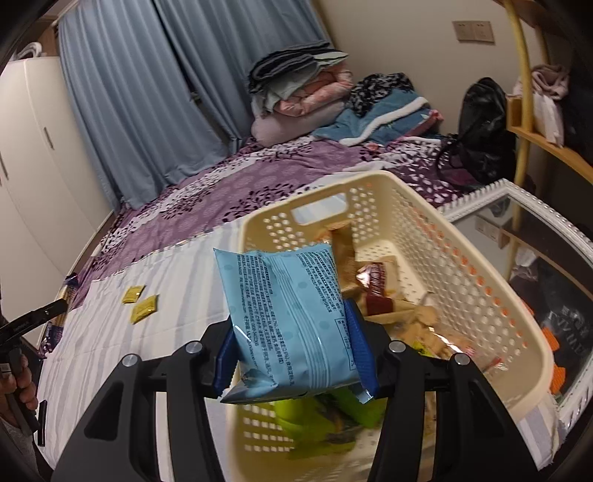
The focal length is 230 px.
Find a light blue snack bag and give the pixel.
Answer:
(289, 319)

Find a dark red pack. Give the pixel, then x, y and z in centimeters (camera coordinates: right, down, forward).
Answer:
(376, 293), at (7.7, 4.6, 20.4)

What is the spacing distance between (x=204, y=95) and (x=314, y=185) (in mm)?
1017

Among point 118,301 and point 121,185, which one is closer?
point 118,301

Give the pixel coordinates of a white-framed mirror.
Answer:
(537,260)

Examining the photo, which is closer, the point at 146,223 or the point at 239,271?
the point at 239,271

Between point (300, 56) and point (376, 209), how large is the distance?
107.1cm

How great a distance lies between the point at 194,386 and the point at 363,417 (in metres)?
0.14

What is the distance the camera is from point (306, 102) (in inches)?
40.65

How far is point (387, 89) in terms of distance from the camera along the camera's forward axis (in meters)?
0.83

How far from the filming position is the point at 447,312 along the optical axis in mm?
184

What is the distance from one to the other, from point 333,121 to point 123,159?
139.2 cm

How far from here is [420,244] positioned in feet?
0.72

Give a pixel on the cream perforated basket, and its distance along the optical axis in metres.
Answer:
(482,282), 0.123 metres

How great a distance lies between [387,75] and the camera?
83.2cm

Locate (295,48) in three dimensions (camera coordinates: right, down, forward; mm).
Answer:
(-1, -1002, 849)

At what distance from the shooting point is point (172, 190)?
51.05 inches

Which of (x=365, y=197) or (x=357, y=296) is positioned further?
(x=365, y=197)

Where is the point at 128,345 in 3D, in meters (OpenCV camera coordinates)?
(-0.319, 0.192, 0.315)

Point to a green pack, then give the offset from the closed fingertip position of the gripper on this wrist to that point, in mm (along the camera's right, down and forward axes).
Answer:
(326, 415), offset (20, 79, -8)

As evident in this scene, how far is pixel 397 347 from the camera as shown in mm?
71

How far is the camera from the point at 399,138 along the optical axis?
2.674 feet
